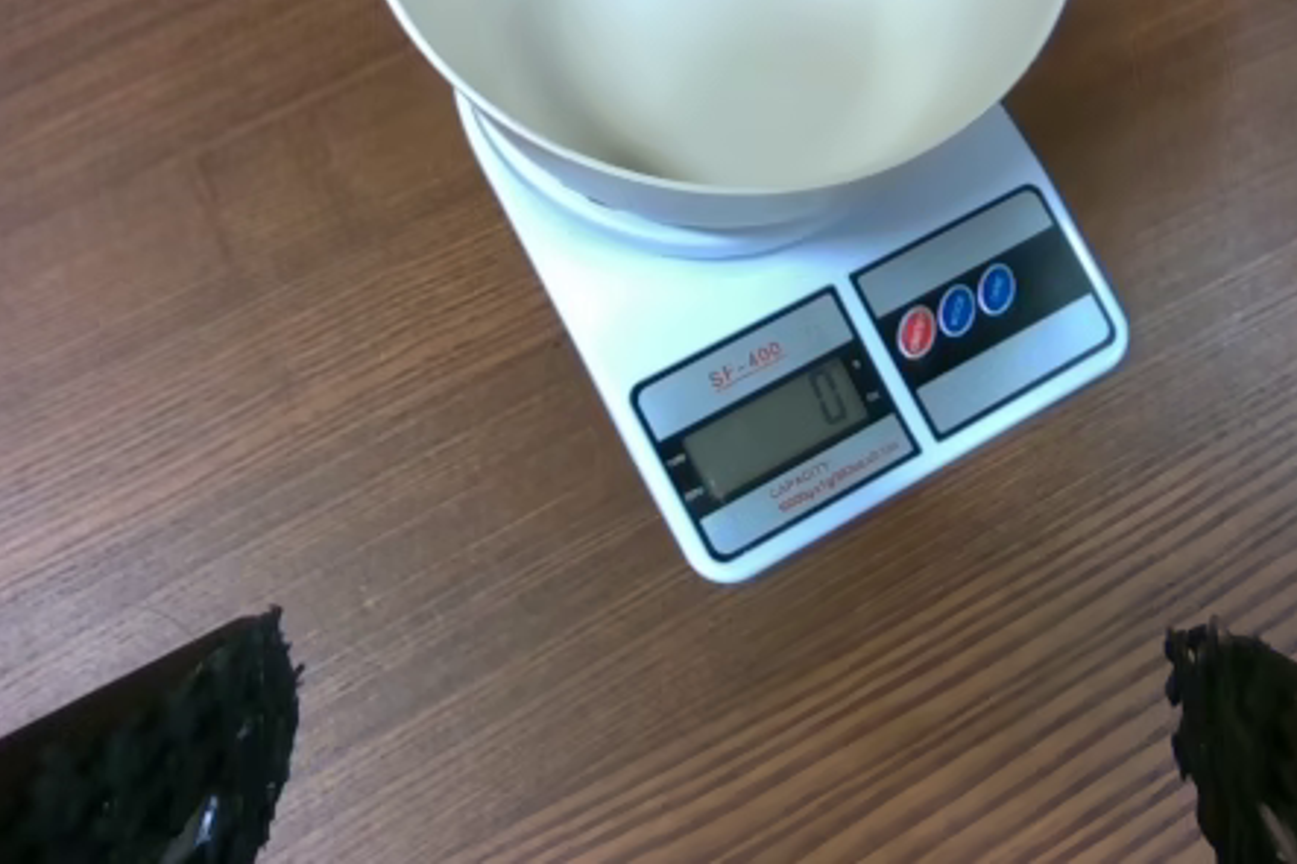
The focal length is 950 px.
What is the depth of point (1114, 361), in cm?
28.8
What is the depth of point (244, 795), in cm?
8.7
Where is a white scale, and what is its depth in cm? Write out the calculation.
Position in the image: (824, 352)
Edges: (580, 353), (1012, 124)
Span in pixels = √((1012 − 580)² + (353 − 124)²) = 489 px
Physical span ≈ 15.0 cm
Distance from the camera = focal length × physical span ÷ span in pixels = 950 × 15.0 ÷ 489 = 29.1 cm
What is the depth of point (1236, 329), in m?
0.312
